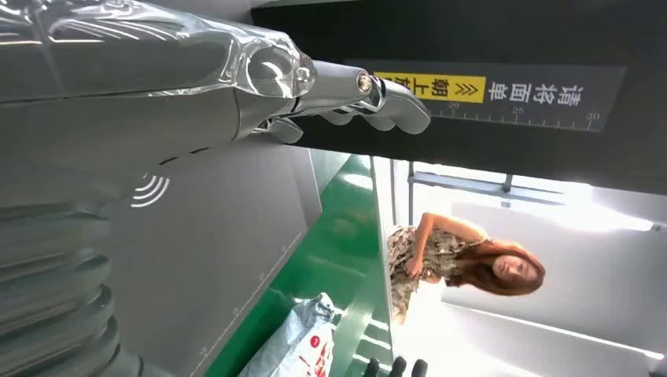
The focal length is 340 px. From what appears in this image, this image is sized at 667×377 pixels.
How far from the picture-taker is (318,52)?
29.6cm

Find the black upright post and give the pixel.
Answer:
(512, 47)
